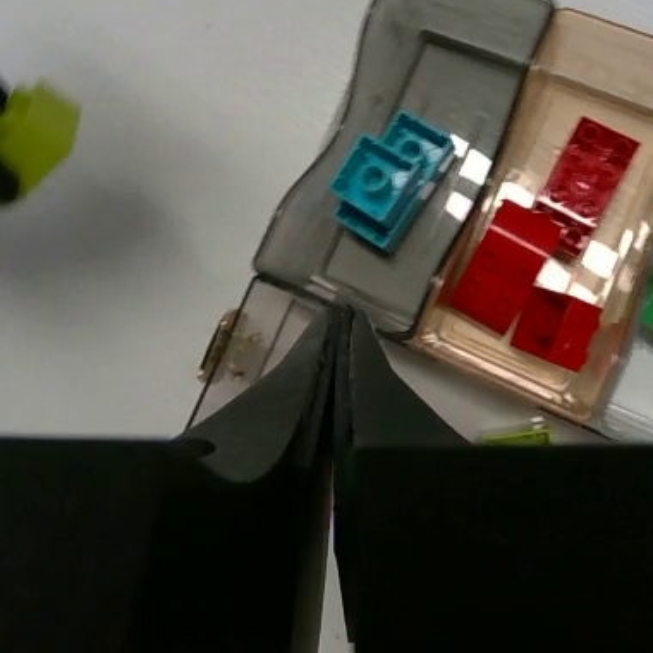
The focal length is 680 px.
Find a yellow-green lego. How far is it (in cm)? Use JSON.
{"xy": [33, 133], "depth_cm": 24.5}
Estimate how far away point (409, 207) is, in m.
0.33
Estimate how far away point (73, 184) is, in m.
0.39
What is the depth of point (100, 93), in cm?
39.5
